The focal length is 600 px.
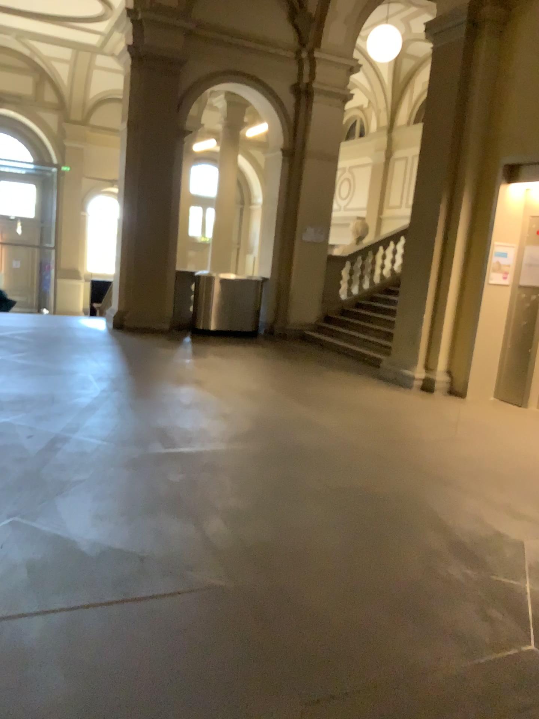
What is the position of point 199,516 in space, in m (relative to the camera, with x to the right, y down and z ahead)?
(-0.38, 0.85, 3.21)

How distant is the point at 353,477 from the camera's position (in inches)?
158

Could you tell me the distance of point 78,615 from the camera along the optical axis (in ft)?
7.50

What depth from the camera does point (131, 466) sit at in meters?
3.83

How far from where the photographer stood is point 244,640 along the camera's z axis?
2.23m

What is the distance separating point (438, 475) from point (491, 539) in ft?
3.19

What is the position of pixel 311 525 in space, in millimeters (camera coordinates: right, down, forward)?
(220, 900, 3236)

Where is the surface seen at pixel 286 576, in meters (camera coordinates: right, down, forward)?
(0.07, 0.98, 2.70)

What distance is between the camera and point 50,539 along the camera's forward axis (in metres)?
2.82

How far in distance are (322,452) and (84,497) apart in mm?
1826

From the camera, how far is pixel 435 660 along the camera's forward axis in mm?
2242

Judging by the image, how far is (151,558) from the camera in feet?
8.98

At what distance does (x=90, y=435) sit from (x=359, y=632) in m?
2.61

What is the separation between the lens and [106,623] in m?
2.25

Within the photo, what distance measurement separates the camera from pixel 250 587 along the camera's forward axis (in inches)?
102

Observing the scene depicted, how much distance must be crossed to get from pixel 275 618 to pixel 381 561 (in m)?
0.75
